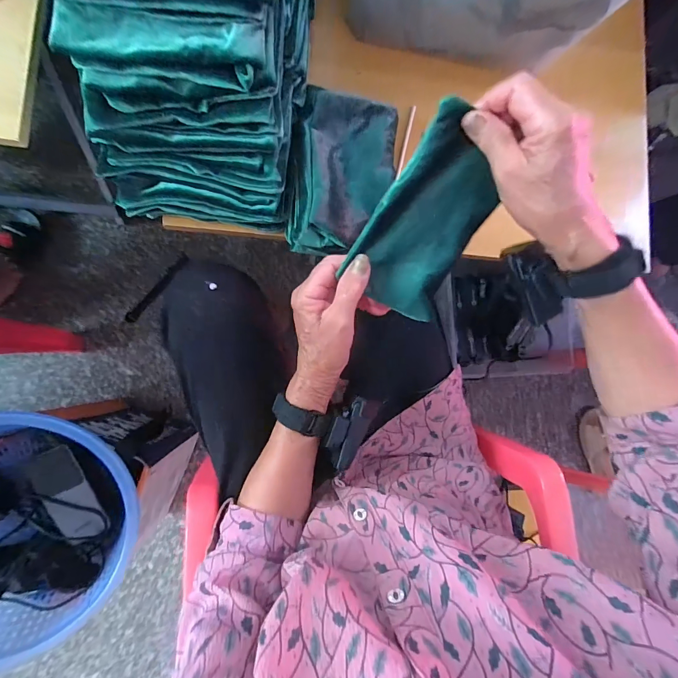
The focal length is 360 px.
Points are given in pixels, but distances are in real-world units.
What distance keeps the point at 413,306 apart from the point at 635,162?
437 mm

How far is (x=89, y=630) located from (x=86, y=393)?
492 millimetres

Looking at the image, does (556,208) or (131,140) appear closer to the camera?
(556,208)

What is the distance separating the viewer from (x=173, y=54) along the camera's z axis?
0.923 ft

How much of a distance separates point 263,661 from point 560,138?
0.38 m

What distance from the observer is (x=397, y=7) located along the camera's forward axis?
38.8 centimetres

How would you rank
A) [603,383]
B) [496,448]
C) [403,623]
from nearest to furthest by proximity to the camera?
[403,623] → [603,383] → [496,448]

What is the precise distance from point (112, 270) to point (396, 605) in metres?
0.87

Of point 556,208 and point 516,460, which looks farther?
point 516,460

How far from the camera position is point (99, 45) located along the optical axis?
0.28m

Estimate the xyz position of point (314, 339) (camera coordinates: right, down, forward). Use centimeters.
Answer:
(-2.2, 0.0, 32.2)

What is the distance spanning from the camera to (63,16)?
27.8 cm

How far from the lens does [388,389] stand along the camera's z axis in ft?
1.80

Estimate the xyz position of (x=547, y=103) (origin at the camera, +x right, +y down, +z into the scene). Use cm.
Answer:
(14.5, -16.4, 25.0)

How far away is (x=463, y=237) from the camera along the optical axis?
321 mm

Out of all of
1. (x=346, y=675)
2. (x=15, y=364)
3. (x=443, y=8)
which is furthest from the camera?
(x=15, y=364)

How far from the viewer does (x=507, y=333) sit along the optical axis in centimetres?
88.6

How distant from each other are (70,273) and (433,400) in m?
0.82

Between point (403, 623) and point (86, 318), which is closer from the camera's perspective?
point (403, 623)

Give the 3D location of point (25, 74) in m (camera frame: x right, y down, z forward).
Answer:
(-0.290, -0.244, 0.332)

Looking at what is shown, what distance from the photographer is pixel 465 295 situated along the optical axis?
0.91 meters

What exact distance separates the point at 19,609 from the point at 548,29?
90.9 centimetres

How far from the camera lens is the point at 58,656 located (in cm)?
73.7
